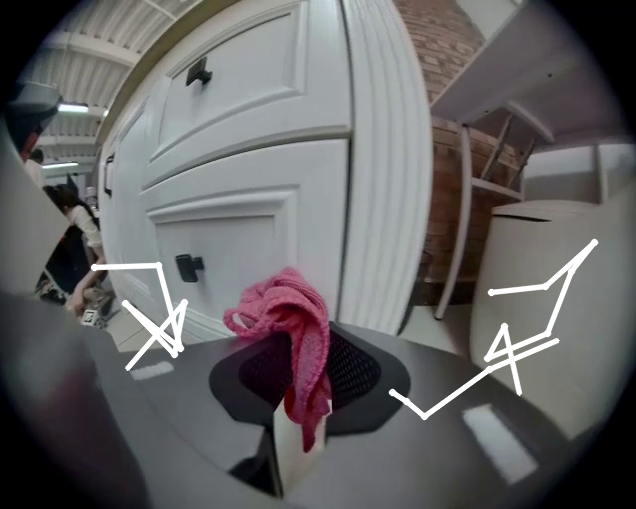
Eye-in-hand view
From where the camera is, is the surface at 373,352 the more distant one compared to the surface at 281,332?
Nope
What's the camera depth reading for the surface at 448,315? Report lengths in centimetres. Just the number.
50.1
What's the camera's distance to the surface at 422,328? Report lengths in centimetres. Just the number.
48.5
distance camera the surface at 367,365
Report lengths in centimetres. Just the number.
5.8
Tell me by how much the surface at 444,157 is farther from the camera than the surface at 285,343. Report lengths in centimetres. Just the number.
34.8
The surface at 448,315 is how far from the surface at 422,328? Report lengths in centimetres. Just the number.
16.2
